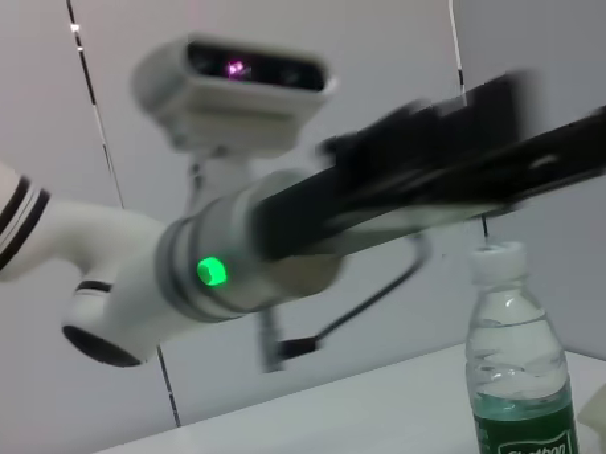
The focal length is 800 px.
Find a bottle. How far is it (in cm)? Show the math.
Position in the image: (518, 373)
Opposite edges: (471, 403), (568, 387)
Apparent size = √((568 - 471)² + (403 - 387)²) = 98 px
Physical size ≈ 5.7 cm
Depth = focal length · physical size / apparent size = 800 · 5.7 / 98 = 46.5 cm
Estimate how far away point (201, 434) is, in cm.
82.1
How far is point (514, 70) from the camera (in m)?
0.814
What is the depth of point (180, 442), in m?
0.810
